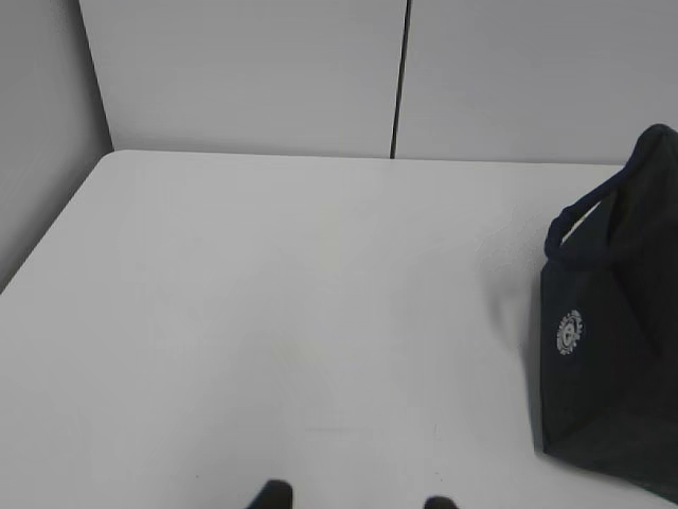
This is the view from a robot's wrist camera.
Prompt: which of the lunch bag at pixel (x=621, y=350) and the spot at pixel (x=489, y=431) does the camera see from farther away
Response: It would be the spot at pixel (x=489, y=431).

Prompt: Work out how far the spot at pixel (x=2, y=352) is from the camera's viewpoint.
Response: The depth is 0.272 m.

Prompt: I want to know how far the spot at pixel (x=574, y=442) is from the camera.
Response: Estimated at 0.229 m.

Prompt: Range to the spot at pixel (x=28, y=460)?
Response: 0.234 m.

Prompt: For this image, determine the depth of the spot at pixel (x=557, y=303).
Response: Roughly 0.279 m.

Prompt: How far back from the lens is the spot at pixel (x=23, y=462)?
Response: I'd estimate 0.233 m.

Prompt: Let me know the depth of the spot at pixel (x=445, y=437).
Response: About 0.247 m from the camera.

